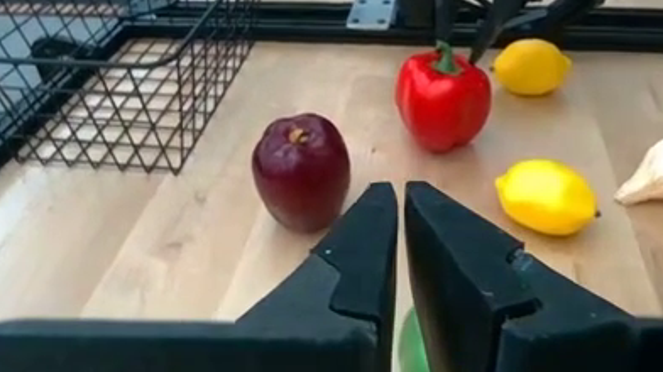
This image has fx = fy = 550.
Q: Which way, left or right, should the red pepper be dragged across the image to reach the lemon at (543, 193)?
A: right
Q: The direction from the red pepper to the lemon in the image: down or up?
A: down
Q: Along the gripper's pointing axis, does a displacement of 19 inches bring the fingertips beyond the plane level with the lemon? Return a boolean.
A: true
